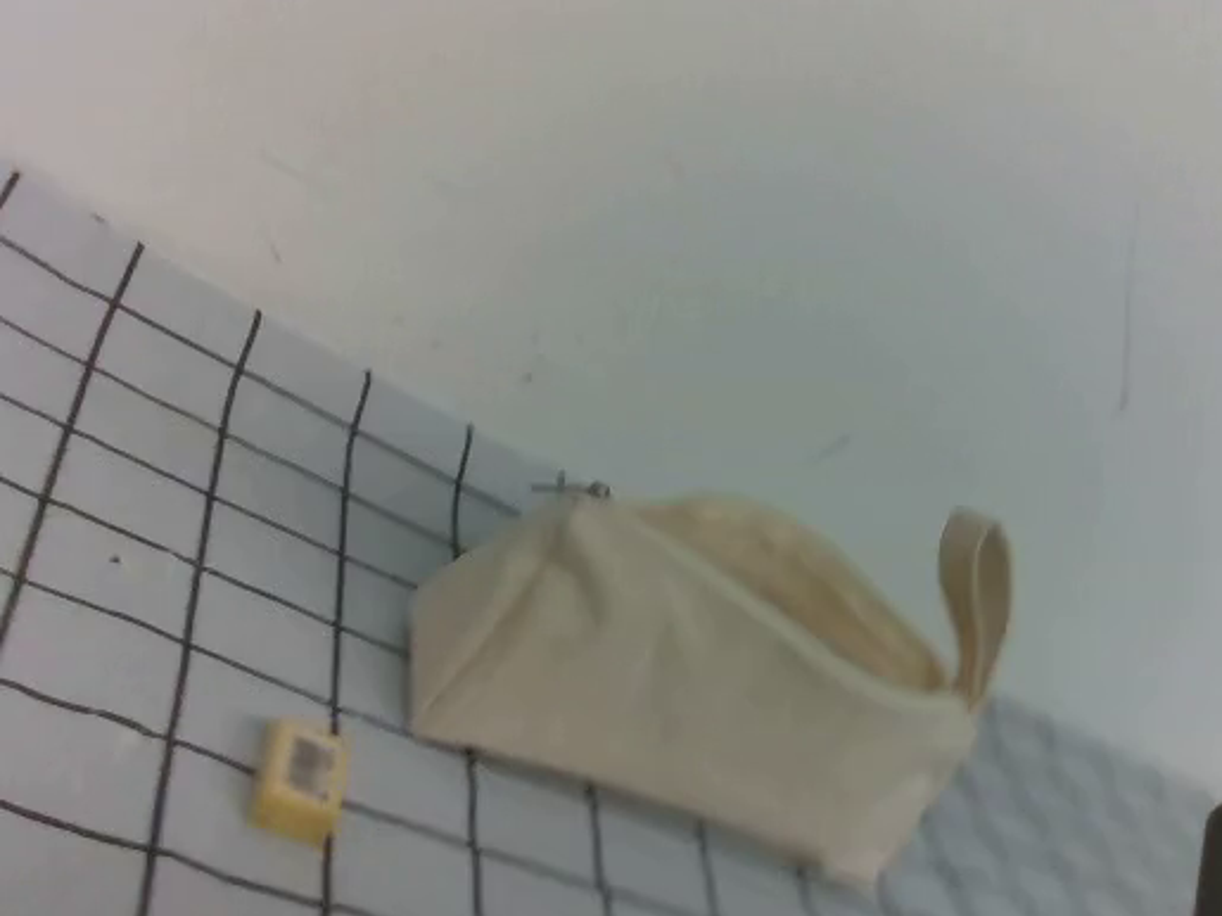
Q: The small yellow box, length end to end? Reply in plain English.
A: My estimate is 1.3 inches.
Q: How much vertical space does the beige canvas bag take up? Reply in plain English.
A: I'd say 5.4 inches.
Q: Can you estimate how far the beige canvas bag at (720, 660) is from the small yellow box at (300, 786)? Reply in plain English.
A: My estimate is 5.2 inches.
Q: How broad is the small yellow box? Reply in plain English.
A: 0.9 inches, roughly.
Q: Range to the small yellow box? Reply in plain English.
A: I'd say 15.8 inches.
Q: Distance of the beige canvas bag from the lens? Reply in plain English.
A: Approximately 18.1 inches.
